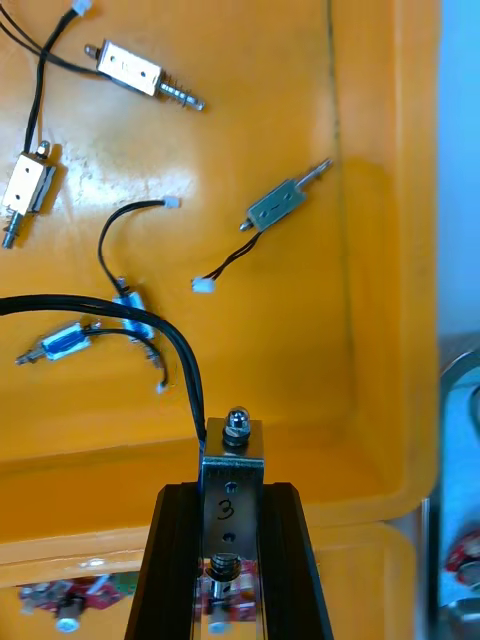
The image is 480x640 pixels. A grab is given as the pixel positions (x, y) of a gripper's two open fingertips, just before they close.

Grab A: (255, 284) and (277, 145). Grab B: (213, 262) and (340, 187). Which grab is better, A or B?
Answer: A

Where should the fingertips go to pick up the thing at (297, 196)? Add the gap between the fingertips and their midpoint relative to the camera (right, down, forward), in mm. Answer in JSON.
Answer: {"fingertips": [[244, 181], [293, 233]], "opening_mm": 39, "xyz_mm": [21, -56, 215]}

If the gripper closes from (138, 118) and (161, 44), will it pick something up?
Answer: Yes

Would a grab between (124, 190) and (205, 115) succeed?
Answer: No

